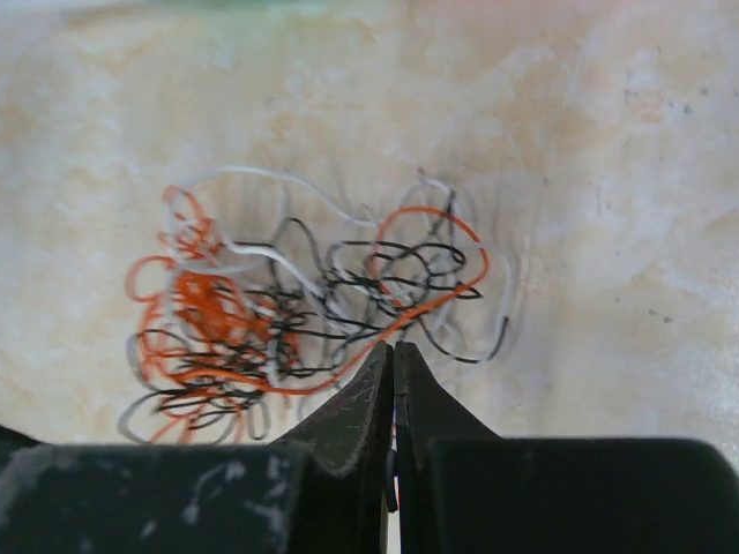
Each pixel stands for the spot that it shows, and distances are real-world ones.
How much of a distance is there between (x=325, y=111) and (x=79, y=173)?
7.15 inches

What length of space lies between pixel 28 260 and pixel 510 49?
33.4 centimetres

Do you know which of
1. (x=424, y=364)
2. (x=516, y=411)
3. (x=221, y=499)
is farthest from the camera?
(x=516, y=411)

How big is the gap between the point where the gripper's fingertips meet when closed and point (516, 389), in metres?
0.077

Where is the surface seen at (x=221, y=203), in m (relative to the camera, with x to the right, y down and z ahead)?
(-0.078, -0.039, 0.271)

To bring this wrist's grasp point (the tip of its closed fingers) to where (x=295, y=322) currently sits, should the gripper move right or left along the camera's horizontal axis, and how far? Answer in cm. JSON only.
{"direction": "left", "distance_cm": 4.3}

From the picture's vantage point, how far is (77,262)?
0.327 m

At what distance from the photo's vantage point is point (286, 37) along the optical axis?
0.250m

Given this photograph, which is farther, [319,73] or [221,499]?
[319,73]

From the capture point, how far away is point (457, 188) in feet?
0.690

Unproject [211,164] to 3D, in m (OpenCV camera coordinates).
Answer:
(-0.083, -0.060, 0.274)

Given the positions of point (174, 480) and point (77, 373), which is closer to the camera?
point (174, 480)

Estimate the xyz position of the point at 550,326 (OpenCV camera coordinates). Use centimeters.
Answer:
(7.2, 2.0, 19.3)

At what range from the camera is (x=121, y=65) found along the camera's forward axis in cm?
30.5

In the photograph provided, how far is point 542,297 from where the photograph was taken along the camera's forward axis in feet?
0.637

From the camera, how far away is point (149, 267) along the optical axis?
298 millimetres

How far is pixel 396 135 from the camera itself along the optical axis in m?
0.223

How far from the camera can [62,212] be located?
13.13 inches

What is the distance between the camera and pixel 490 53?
0.203 meters

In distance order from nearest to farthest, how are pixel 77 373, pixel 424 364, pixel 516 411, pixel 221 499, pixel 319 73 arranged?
pixel 221 499 → pixel 424 364 → pixel 516 411 → pixel 319 73 → pixel 77 373

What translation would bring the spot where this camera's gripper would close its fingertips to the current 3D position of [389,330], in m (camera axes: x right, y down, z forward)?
(0.001, 0.002, 0.067)

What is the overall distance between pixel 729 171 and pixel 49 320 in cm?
38.6

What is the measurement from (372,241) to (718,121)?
0.142 metres

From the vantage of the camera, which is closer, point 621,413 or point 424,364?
point 424,364

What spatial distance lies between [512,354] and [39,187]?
32.2 centimetres

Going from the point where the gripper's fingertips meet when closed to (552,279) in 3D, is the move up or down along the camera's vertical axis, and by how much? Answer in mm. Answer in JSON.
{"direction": "up", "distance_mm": 20}

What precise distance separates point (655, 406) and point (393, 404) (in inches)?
5.17
